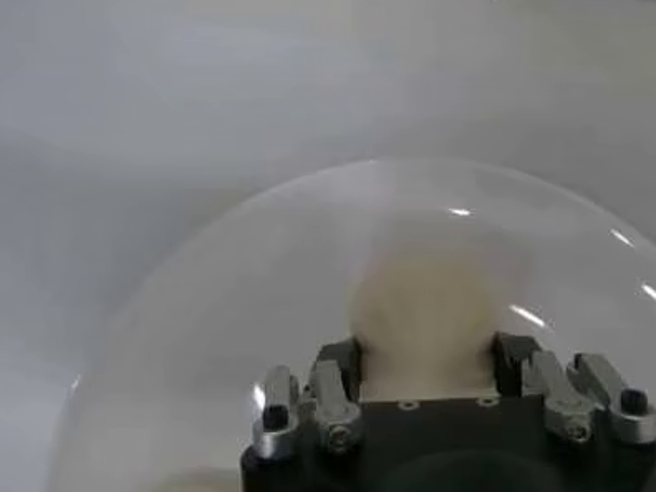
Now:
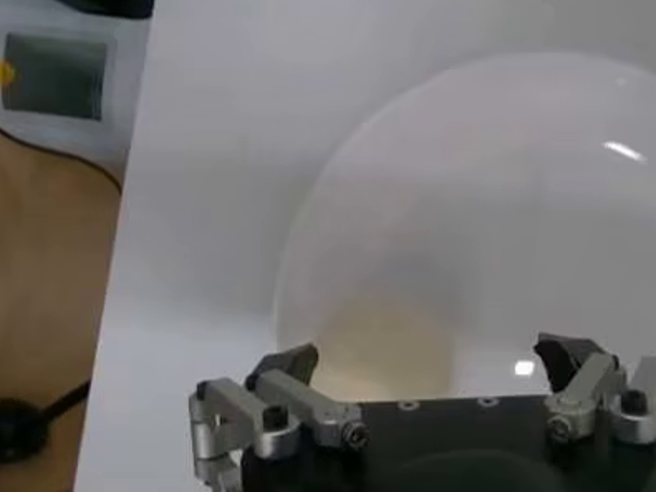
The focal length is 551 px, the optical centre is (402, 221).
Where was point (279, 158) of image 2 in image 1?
[81, 273]
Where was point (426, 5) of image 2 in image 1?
[293, 75]
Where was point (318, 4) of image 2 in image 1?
[151, 68]
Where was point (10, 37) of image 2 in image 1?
out of view
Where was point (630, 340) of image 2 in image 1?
out of view
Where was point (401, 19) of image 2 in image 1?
[259, 91]
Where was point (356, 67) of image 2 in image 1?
[196, 153]
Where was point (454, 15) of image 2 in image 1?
[329, 89]
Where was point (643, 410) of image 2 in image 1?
on the gripper
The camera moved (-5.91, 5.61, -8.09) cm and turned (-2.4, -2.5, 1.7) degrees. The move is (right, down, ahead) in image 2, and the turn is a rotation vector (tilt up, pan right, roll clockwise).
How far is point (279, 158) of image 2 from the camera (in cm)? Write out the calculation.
Match in image 1: (81, 273)
Lens distortion: small
With the camera's turn undone = (81, 273) rotated by (2.4, 2.5, -1.7) degrees = (115, 258)
Shift in x = 115 - 279 = -164 px
Pixels from centre = 115 - 402 = -287 px
Depth = (focal length × move right - pixels from centre × move ahead) / shift = (551 × (-5.91) - (-287) × (-8.09)) / (-164) = (-3256.41 - 2321.83) / (-164) = -5578.24 / (-164) = 34.0 cm
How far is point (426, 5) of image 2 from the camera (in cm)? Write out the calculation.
Match in image 1: (293, 75)
Lens distortion: small
With the camera's turn undone = (293, 75) rotated by (2.4, 2.5, -1.7) degrees = (312, 54)
Shift in x = 312 - 426 = -114 px
Pixels from centre = 312 - 402 = -90 px
Depth = (focal length × move right - pixels from centre × move ahead) / shift = (551 × (-5.91) - (-90) × (-8.09)) / (-114) = (-3256.41 - 728.1) / (-114) = -3984.51 / (-114) = 35.0 cm
